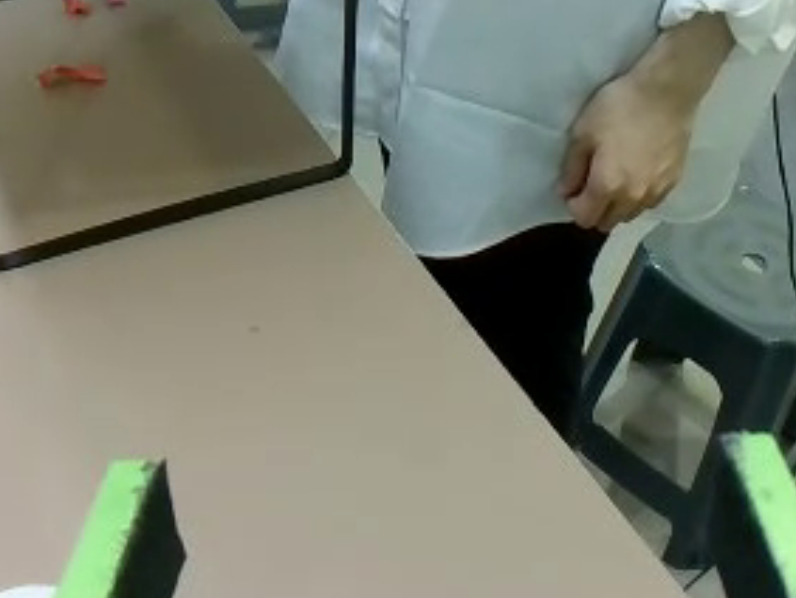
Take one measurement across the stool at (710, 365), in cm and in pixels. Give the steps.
Physical size ≈ 44.4 cm
Opposite edges: (643, 500), (784, 217)
Size in the image = √((784 - 643)² + (500 - 217)²) = 316 px
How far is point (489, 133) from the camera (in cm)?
74.3
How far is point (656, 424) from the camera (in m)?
1.502
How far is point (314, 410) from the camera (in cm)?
45.0
